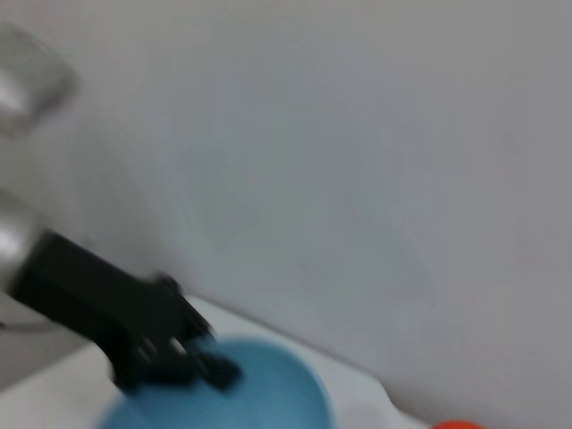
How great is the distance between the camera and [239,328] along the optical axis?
73.0cm
